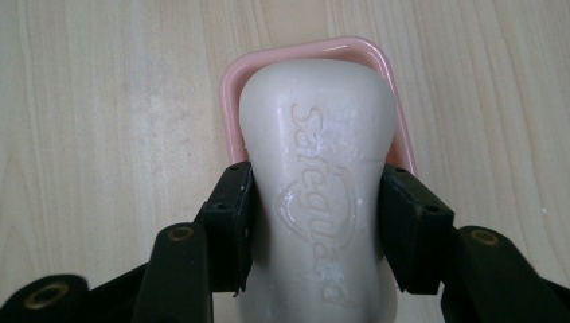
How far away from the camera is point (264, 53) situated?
0.462 ft

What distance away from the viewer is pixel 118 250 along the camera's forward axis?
16.4 cm

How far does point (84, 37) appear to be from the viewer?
0.586 ft

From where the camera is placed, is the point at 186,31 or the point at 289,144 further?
the point at 186,31

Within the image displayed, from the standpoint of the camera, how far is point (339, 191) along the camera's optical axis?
7.7cm

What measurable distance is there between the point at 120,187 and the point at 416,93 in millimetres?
183

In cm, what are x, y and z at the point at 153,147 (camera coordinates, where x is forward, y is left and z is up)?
(17.1, 7.6, 0.8)

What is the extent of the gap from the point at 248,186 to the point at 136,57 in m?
0.142

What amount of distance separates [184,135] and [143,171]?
32 mm

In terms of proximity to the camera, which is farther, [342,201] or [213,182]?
[213,182]

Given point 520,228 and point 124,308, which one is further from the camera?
point 520,228

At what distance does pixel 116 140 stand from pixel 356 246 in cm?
15.6

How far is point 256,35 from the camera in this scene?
0.587ft

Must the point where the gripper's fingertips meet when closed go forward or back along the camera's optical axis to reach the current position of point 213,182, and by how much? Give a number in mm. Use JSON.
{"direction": "forward", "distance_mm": 56}

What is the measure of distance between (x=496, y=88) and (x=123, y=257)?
24.1cm

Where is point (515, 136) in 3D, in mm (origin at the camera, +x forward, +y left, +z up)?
(173, -138, 15)

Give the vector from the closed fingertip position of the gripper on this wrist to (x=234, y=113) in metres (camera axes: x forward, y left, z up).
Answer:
(0.027, 0.033, 0.029)

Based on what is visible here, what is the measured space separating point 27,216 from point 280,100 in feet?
0.576

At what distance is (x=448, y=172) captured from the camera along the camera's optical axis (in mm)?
170

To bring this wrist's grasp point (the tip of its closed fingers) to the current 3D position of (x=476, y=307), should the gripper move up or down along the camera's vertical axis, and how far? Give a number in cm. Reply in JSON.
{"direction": "down", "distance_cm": 1.8}

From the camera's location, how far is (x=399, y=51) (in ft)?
0.584

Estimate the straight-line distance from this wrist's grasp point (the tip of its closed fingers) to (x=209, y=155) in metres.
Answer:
0.079

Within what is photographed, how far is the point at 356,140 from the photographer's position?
0.079 meters

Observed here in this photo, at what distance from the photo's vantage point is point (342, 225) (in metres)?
0.075

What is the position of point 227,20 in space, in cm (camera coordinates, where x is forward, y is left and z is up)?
(18.0, 3.5, 8.7)
